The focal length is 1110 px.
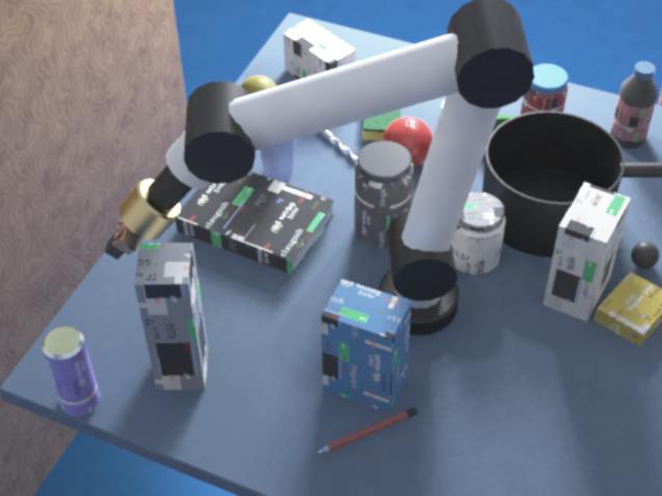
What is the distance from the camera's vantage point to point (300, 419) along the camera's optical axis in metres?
1.47

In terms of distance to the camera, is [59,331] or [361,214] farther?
[361,214]

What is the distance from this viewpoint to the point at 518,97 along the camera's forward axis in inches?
49.72

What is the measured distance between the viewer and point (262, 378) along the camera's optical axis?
4.976ft

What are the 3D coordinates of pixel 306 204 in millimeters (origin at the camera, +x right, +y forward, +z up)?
(-37, 1697, 67)

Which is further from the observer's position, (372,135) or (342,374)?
(372,135)

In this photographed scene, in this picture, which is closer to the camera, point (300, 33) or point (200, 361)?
point (200, 361)

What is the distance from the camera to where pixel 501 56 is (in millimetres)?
1218

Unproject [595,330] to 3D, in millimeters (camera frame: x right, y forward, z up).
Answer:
(368, 1569, -115)

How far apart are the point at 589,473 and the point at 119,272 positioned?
0.72 metres

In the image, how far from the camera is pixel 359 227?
5.450ft

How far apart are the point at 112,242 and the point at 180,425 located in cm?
25.8

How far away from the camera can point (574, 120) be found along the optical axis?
5.600ft

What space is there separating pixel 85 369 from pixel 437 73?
581 mm

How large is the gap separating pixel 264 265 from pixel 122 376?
10.88 inches

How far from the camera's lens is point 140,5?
208.6cm

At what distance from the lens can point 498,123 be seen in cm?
184.5
